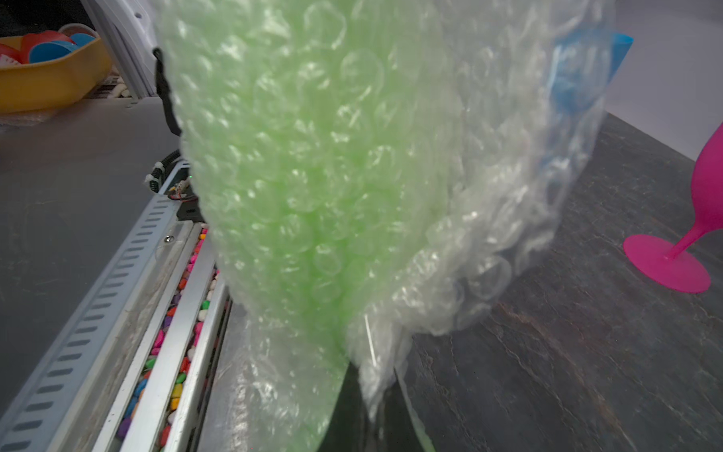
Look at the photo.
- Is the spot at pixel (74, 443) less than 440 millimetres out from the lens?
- yep
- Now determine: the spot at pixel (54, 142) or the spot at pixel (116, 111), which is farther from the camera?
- the spot at pixel (116, 111)
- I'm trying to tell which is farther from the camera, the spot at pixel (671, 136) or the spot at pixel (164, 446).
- the spot at pixel (671, 136)
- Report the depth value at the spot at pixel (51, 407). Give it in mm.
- 210 millimetres
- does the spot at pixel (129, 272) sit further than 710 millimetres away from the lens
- nope
